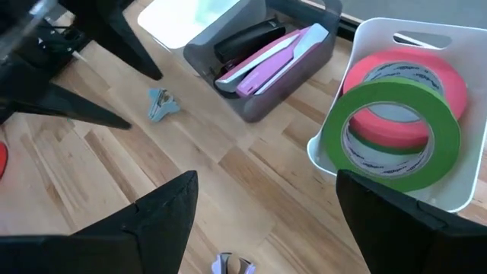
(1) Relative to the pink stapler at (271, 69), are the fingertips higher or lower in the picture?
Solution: lower
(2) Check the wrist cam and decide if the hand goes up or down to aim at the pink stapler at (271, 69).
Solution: up
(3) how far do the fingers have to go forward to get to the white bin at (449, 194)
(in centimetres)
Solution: 9.0
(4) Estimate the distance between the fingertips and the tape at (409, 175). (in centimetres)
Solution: 20.7
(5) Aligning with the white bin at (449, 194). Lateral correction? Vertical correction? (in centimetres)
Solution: right: 16.7; down: 6.8
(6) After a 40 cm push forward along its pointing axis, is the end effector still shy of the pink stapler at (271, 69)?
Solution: no
